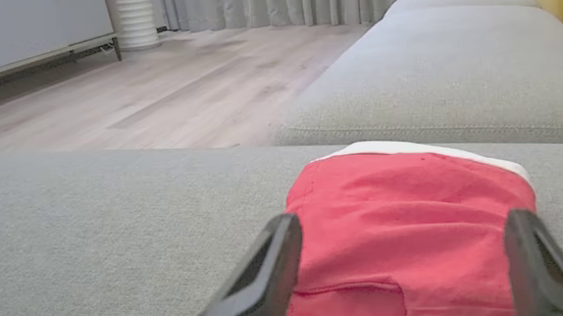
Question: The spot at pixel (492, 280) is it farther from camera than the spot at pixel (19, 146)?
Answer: no

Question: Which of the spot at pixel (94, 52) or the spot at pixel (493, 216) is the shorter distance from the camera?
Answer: spot at pixel (493, 216)

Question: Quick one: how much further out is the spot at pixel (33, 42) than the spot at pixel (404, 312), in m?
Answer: 2.49

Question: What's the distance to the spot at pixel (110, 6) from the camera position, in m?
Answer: 3.29

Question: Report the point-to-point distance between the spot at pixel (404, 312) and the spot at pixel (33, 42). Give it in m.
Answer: 2.83

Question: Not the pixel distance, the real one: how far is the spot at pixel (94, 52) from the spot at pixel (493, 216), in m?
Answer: 3.63

